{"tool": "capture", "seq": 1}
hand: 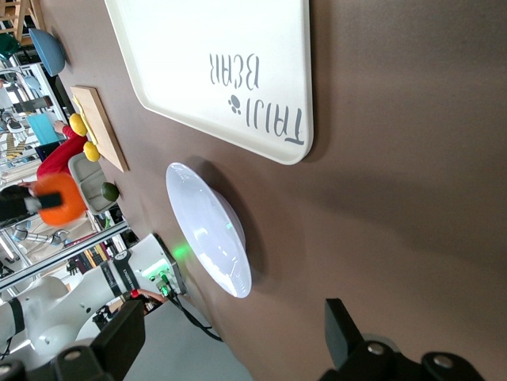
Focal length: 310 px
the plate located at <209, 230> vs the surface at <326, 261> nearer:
The surface at <326, 261>
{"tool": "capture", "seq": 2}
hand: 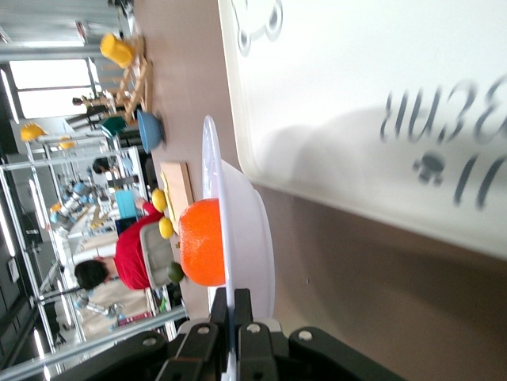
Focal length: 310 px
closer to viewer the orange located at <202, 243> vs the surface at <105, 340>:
The orange located at <202, 243>
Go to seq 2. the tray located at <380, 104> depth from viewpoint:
21 centimeters
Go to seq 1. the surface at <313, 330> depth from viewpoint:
38 centimeters
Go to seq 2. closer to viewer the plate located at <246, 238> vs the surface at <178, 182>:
The plate located at <246, 238>
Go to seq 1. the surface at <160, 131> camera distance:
53 centimeters
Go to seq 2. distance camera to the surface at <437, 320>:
21 centimeters
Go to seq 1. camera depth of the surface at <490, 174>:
15 centimeters
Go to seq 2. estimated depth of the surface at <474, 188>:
17 centimeters
